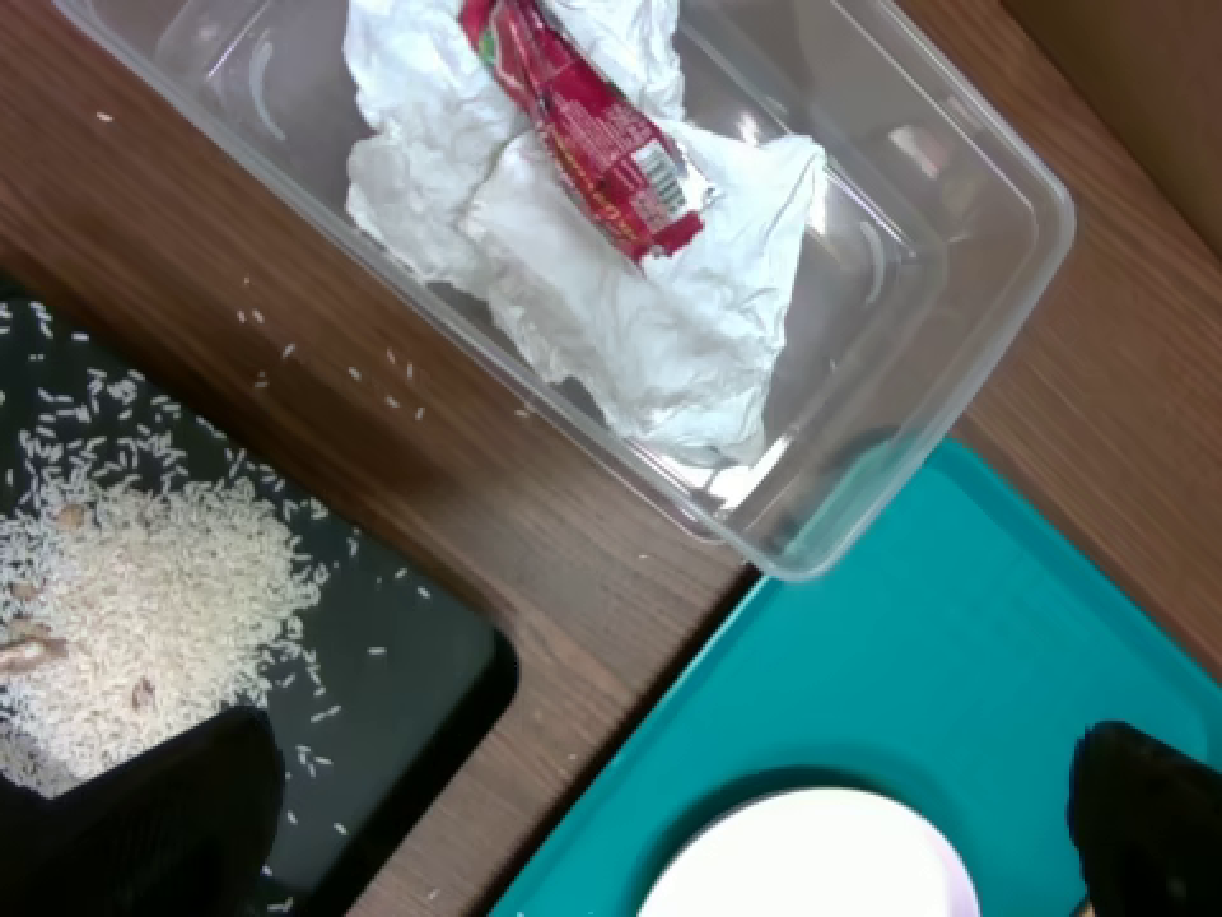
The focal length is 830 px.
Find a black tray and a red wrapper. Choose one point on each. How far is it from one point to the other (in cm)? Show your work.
Black tray: at (426, 696), depth ≈ 37.5 cm
Red wrapper: at (635, 182), depth ≈ 34.4 cm
Offset in the image plane ≈ 24.3 cm
Depth offset = 37.5 - 34.4 = 3.1 cm
Distance = √(offset in the image plane² + depth offset²) = √(24.3² + 3.1²) = 24.5 cm
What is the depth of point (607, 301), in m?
0.359
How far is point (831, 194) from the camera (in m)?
0.393
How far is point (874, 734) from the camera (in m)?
0.427
